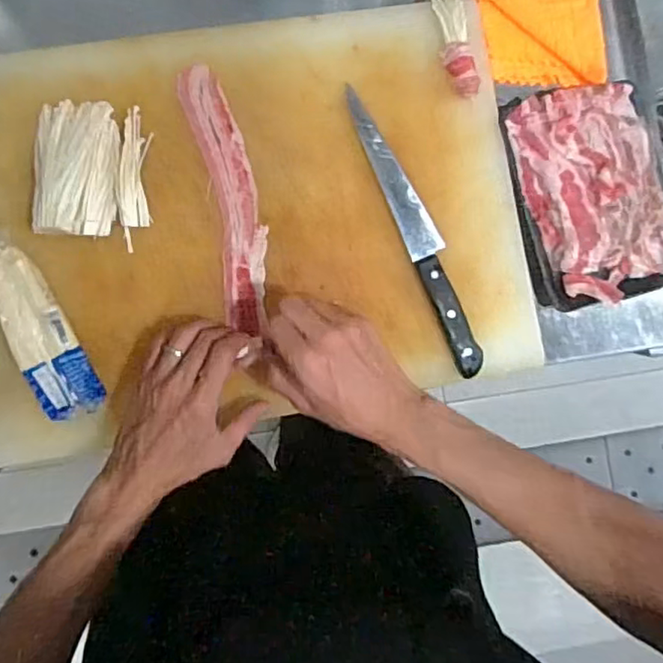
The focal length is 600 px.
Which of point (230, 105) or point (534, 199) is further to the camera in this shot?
point (534, 199)

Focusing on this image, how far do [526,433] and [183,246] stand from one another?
1.11 m

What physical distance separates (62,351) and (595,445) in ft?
4.36

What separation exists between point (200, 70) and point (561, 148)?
1.240 feet

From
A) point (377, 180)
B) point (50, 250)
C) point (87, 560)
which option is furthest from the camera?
point (377, 180)

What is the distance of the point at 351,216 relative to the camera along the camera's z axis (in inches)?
23.40

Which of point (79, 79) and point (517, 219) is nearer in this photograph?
point (79, 79)

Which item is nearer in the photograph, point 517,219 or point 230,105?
point 230,105

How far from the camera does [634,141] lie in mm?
636

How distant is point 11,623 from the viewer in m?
0.43

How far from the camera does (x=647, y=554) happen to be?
1.371 ft

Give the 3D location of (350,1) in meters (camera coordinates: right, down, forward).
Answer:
(0.025, -0.407, 0.675)

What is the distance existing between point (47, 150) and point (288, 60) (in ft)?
0.83

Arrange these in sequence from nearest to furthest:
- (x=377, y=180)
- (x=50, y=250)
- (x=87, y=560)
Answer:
(x=87, y=560) < (x=50, y=250) < (x=377, y=180)

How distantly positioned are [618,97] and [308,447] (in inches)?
19.05

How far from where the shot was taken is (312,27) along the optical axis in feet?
1.86

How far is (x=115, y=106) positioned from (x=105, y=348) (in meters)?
0.24

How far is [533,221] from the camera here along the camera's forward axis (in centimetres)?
63.9

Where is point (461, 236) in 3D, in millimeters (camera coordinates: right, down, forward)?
(130, -103, 618)

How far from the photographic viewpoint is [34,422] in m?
0.57

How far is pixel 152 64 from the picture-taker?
1.791ft

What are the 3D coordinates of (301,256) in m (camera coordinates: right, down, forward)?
(-0.032, -0.080, 0.592)

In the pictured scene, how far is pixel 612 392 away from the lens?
1507 mm
